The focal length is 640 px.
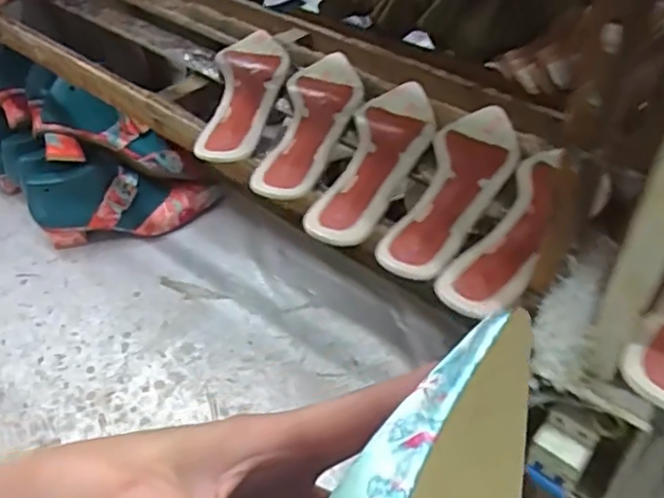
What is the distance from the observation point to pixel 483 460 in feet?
0.654

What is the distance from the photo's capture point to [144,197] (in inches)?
38.92

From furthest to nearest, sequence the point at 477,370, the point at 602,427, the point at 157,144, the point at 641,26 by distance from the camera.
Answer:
the point at 157,144, the point at 602,427, the point at 641,26, the point at 477,370

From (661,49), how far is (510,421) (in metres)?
0.262

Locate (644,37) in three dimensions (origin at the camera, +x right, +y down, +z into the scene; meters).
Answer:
(0.178, -0.121, 0.356)

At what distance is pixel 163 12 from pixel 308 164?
1.315ft

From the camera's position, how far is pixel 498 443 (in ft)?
0.688

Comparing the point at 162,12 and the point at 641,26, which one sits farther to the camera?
the point at 162,12

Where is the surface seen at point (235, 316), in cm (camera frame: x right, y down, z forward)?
(-13.7, 9.6, 92.4)

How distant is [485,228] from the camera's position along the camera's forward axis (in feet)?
1.815

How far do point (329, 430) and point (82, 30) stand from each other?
73.9 cm

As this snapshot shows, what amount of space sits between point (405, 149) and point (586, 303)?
24.4 centimetres

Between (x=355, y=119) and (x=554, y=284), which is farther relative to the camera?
(x=355, y=119)

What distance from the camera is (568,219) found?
43.6 centimetres

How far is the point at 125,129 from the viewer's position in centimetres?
94.6

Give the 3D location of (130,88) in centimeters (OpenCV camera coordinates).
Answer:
(-21.7, -17.3, 70.9)

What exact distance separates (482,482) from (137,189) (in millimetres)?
867

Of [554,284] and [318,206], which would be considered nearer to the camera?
[554,284]

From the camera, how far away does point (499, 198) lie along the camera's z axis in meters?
0.569

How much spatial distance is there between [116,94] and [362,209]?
0.339 m

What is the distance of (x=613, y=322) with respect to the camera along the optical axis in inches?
16.32

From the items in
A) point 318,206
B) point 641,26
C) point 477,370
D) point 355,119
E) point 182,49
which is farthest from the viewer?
point 182,49

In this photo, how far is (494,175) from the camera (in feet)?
1.910
